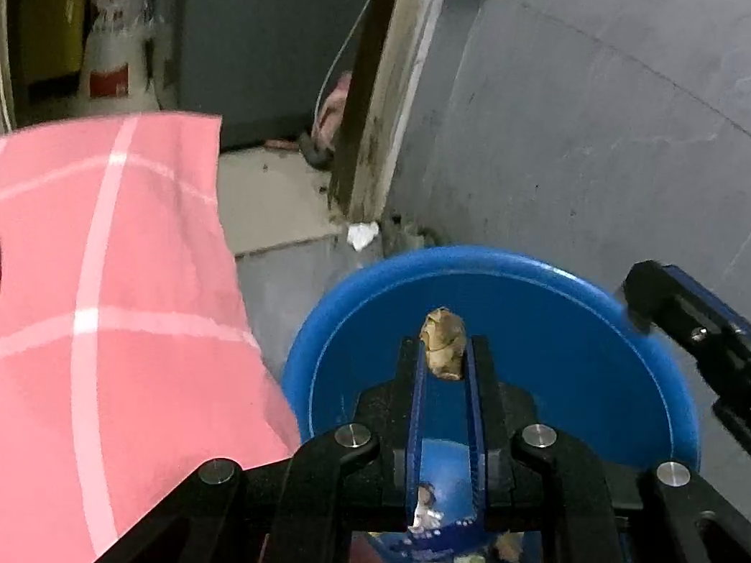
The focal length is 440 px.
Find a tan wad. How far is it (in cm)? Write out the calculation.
Position in the image: (443, 343)
Opposite edges: (443, 307), (443, 380)
Size in the image = 380 − 307 = 73 px
Real size ≈ 2.2 cm
Distance from the camera = focal length × real size ÷ size in the image = 440 × 2.2 ÷ 73 = 13.3 cm
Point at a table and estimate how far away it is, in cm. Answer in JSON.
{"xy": [77, 328], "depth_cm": 10.3}
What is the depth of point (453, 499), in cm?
42.5
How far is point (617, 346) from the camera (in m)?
0.317
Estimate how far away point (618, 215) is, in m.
0.620
